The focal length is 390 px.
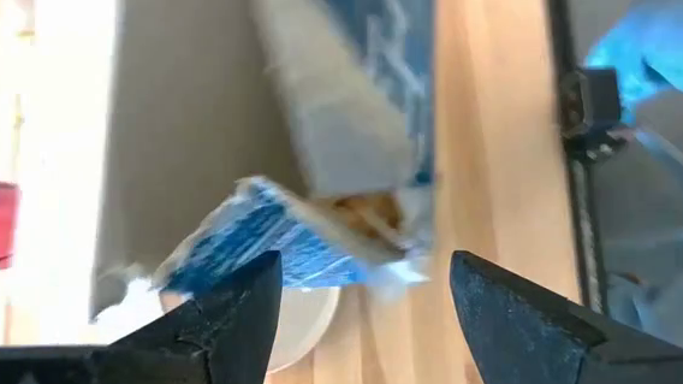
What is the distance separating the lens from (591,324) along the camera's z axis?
6.5cm

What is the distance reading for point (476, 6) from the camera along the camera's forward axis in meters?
0.370

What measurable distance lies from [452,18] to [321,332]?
321 mm

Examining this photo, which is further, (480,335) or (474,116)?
(474,116)

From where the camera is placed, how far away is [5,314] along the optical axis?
0.423 metres

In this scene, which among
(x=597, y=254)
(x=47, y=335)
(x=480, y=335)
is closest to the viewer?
(x=480, y=335)

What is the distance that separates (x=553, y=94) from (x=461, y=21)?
10.8 centimetres

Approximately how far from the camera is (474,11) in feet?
1.214

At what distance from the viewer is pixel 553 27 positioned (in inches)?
13.98

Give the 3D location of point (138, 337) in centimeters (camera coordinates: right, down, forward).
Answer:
(-3.2, 2.3, 5.9)

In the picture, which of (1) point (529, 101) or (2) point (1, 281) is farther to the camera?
(2) point (1, 281)

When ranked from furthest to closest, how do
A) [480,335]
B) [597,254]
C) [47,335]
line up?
[47,335] > [597,254] > [480,335]

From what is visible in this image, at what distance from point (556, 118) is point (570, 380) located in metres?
0.337

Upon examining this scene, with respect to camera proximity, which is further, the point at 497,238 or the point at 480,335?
the point at 497,238

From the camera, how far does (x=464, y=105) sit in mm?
362

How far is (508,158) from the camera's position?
1.148 ft

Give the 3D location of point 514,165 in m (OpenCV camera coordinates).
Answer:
(0.153, -0.023, 0.348)

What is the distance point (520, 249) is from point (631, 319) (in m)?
0.109

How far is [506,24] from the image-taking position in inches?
14.29

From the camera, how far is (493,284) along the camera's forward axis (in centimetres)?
8.3

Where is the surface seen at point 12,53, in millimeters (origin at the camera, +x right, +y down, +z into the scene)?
(-403, -169, 465)

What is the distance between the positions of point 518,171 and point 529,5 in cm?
15.4

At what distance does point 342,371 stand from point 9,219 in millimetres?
306
